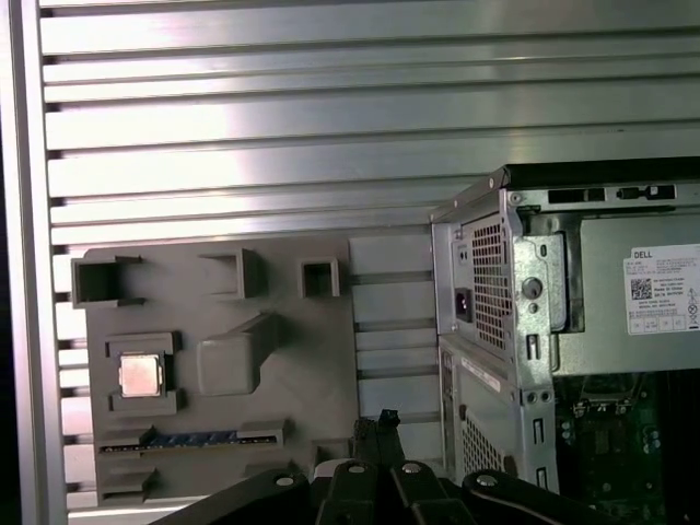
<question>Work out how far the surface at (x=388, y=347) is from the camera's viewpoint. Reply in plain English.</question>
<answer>From the lens, the surface at (x=388, y=347) is about 367 mm away.</answer>
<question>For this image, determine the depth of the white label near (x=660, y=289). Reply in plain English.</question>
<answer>The range from the camera to the white label near (x=660, y=289) is 210 mm.</answer>
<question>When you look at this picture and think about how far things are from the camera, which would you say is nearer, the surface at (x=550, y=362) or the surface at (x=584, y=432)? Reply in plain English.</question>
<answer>Of the surface at (x=550, y=362) and the surface at (x=584, y=432), nearest the camera position is the surface at (x=550, y=362).</answer>
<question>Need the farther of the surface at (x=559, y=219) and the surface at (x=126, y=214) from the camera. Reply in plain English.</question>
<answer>Seen from the camera, of the surface at (x=559, y=219) and the surface at (x=126, y=214) the further one is the surface at (x=126, y=214).</answer>
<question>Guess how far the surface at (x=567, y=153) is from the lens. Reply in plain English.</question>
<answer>In this image, the depth of the surface at (x=567, y=153) is roughly 371 mm.</answer>
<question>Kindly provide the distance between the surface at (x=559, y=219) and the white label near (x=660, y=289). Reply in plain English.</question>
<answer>Between the surface at (x=559, y=219) and the white label near (x=660, y=289), the distance is 64 mm.</answer>
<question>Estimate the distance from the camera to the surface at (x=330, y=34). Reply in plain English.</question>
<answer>In this image, the depth of the surface at (x=330, y=34) is roughly 366 mm.</answer>
